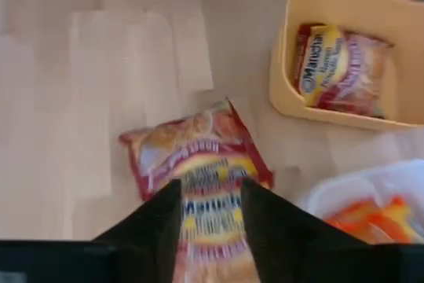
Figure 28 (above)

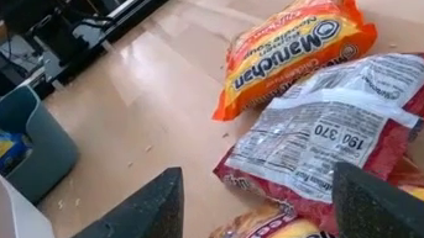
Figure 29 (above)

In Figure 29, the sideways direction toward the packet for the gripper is right.
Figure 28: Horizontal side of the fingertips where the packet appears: right
